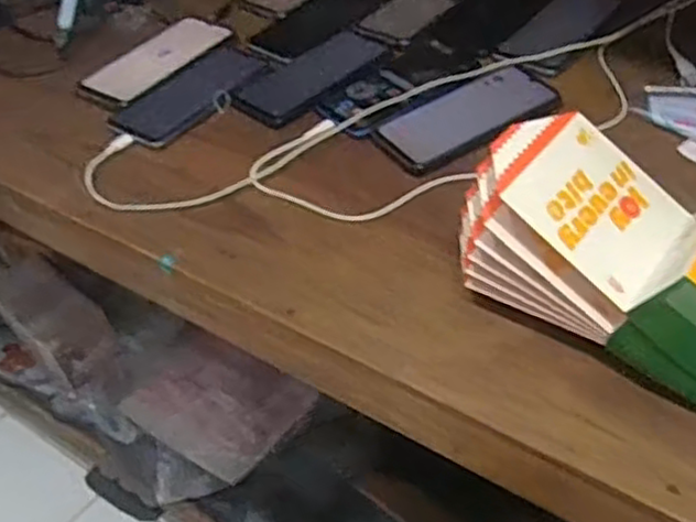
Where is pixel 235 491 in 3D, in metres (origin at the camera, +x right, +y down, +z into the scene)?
(-0.170, 0.351, 1.166)

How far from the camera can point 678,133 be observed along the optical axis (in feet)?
2.16

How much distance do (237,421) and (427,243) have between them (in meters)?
0.67

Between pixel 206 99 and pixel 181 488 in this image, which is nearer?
pixel 206 99

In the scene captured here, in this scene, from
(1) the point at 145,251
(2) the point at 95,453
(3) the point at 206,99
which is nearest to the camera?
(1) the point at 145,251

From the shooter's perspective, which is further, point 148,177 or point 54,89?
point 54,89

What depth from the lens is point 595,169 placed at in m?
0.51

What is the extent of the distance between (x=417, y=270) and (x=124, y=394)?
2.653 feet

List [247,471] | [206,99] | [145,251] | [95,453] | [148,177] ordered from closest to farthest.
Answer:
[145,251] → [148,177] → [206,99] → [247,471] → [95,453]

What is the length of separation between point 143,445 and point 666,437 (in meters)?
0.95

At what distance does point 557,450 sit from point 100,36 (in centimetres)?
68.2

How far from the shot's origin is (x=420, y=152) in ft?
2.23

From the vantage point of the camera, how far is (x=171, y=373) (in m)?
1.21

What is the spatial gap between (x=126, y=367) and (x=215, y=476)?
226 mm

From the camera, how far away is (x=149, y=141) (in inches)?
29.31

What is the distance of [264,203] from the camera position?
664mm

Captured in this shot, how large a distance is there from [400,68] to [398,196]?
19.3 cm

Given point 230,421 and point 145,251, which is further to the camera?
point 230,421

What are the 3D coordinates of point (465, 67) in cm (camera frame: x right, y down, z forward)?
(11.8, -19.2, 76.6)

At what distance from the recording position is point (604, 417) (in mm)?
474

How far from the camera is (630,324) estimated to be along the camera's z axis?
46.4 cm

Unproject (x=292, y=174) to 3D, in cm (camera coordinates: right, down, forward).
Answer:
(-4.8, -7.6, 69.1)

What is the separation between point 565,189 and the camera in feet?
1.61
